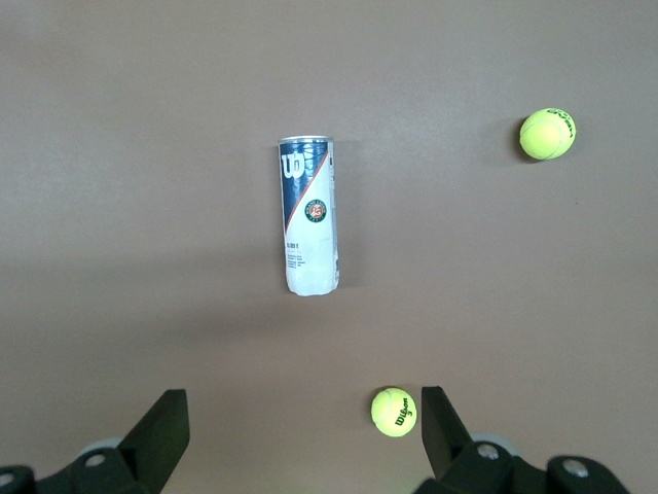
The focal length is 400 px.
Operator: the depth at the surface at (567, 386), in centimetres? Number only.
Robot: 62.6
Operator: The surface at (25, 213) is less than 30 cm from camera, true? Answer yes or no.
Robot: No
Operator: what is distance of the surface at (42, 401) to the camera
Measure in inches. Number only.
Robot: 25.1
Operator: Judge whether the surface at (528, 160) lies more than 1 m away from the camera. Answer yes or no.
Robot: No
